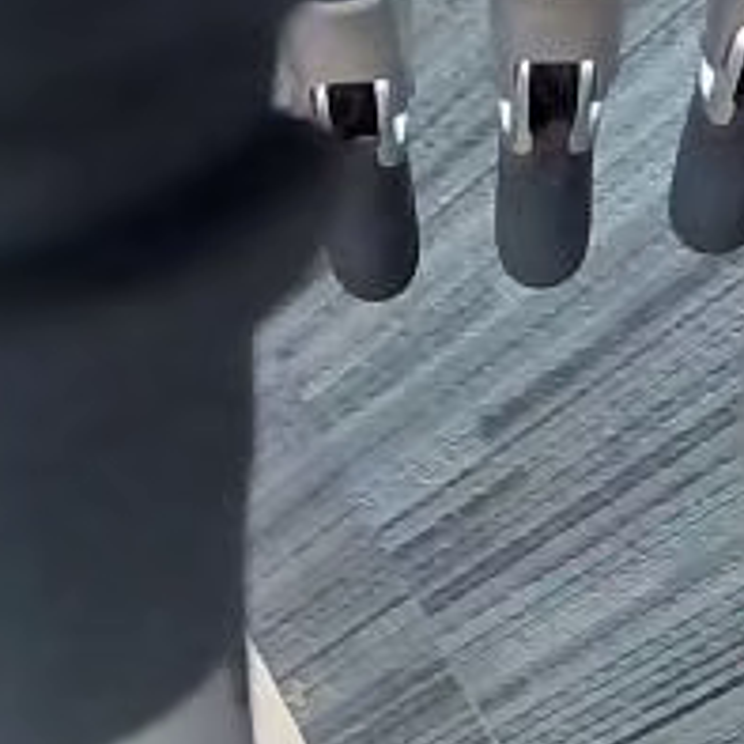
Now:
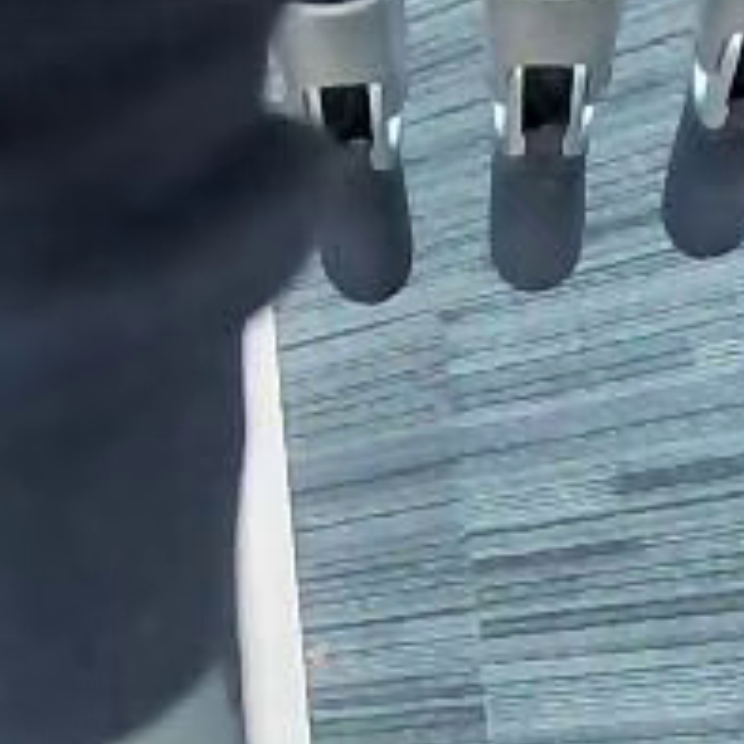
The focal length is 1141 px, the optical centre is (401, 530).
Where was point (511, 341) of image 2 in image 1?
[345, 350]
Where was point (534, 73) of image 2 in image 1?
on the gripper
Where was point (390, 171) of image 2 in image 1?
on the gripper
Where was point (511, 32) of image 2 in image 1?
on the gripper
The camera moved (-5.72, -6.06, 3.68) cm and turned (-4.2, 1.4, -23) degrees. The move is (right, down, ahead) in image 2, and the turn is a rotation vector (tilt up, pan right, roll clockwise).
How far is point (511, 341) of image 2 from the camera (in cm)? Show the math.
Same point in image 1: (345, 350)
Lens distortion: small
Without the rotation = (345, 350) rotated by (4.2, -1.4, 23) degrees = (409, 252)
Disparity in x = 409 − 511 = -102 px
Pixels from centre = 409 − 401 = 8 px
Depth = (focal length × move right − pixels from centre × move ahead) / disparity = (1141 × (-5.72) − 8 × 3.68) / (-102) = (-6526.52 − 29.44) / (-102) = -6555.96 / (-102) = 64.3 cm
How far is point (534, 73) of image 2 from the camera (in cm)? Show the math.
Same point in image 1: it moves with the camera, so can't triangulate
Depth by eye ≈ 16.3 cm
